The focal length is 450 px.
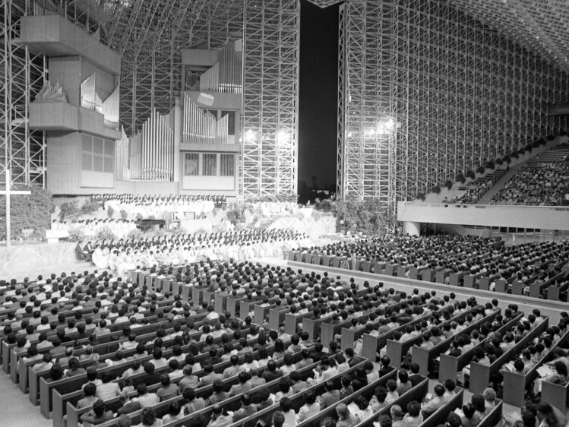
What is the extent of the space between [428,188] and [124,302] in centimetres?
2643

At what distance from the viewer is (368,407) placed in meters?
5.38

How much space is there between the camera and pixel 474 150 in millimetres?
33775

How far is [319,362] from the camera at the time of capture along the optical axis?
22.5 feet

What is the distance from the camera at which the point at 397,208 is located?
27.6 m

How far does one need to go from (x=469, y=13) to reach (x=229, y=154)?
19737 mm

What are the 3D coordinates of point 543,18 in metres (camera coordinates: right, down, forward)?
(13.73, -10.33, 24.22)

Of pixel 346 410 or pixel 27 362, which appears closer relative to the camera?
pixel 346 410

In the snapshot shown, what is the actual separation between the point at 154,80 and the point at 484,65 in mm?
23650

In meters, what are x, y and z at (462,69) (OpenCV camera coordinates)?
(12.84, -10.40, 32.95)

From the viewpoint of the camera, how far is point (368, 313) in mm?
9758

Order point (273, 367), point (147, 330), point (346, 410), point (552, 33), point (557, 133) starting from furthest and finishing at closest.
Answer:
point (557, 133) → point (552, 33) → point (147, 330) → point (273, 367) → point (346, 410)

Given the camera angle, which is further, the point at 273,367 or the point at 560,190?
the point at 560,190

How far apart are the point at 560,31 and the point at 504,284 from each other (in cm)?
1959

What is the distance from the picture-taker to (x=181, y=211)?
23.2 m

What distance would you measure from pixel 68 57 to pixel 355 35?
18.4 m

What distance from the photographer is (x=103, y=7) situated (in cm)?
2187

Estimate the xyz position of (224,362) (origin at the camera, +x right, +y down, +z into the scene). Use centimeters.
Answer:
(-89, 222, 674)

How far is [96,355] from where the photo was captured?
6.94 meters

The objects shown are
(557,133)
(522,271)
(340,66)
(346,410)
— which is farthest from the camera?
(557,133)

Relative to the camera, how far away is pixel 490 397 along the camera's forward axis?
5.37 meters

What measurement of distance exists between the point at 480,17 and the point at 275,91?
15.5 meters

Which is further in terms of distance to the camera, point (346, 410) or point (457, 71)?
point (457, 71)
